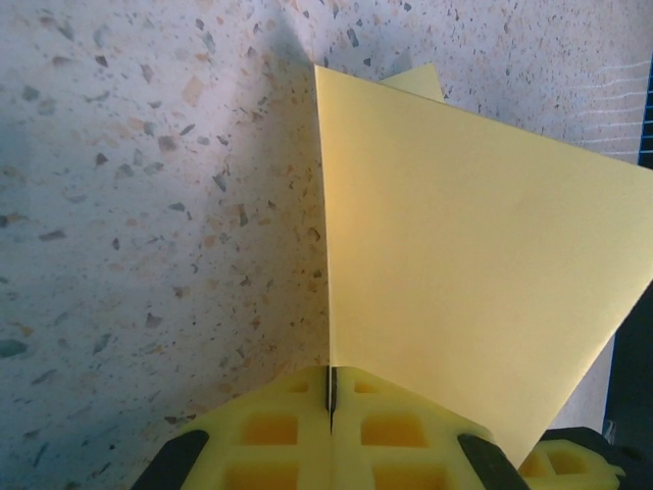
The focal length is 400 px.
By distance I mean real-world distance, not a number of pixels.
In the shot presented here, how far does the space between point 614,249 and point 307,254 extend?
0.070 m

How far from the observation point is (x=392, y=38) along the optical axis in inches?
4.49

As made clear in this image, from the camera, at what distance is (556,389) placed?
98 millimetres

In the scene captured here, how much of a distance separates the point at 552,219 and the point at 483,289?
22 mm

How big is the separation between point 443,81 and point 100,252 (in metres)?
0.119

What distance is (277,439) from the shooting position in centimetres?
7.2

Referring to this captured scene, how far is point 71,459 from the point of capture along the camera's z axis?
67 millimetres

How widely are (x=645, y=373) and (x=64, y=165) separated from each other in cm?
62.1

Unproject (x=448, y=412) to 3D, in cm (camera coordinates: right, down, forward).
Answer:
(2.1, 2.9, 6.9)

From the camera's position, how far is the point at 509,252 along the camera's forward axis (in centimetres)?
9.2

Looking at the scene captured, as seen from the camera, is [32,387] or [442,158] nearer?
[32,387]

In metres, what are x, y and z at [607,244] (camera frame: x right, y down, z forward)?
(0.063, 0.000, 0.088)

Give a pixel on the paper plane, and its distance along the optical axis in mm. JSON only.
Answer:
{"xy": [469, 254], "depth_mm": 93}

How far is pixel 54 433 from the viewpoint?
0.064 metres

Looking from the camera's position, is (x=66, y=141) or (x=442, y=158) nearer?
(x=66, y=141)

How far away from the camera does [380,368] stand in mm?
104

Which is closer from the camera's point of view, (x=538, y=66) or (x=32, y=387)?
(x=32, y=387)

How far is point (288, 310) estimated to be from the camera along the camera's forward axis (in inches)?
3.84
